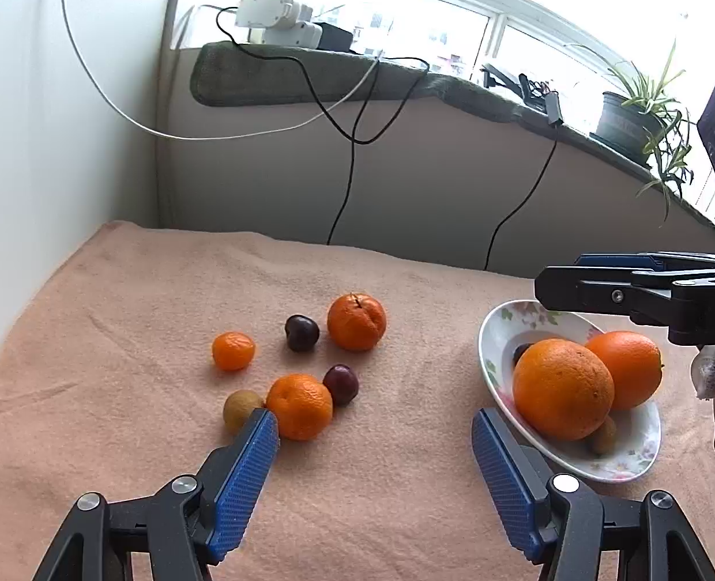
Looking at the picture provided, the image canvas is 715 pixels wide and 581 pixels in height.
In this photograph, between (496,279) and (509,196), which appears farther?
(509,196)

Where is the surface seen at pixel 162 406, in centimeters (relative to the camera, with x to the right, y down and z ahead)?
(-11.7, 6.6, 18.0)

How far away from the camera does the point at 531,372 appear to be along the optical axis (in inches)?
7.77

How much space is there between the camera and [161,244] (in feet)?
0.997

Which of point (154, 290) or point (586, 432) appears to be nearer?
point (586, 432)

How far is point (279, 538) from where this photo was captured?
135 millimetres

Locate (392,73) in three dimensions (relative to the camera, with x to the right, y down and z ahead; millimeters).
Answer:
(39, -268, 377)

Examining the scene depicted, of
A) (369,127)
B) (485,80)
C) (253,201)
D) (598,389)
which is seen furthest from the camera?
(485,80)

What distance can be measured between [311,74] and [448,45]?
934 millimetres

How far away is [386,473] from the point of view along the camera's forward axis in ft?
0.582

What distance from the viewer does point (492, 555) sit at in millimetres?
138

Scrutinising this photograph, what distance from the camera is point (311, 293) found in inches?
11.45

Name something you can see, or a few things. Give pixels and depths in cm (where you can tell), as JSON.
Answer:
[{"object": "small tan fruit", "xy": [240, 409]}, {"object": "bigger mandarin", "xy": [356, 321], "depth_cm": 23.6}, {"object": "peach towel", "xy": [382, 515], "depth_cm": 15.5}]

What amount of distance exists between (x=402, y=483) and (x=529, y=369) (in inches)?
4.15

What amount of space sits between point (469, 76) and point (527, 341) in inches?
45.37

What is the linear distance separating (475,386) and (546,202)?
371 mm

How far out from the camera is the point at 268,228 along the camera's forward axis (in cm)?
48.5

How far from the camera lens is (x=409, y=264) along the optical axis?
1.177 feet
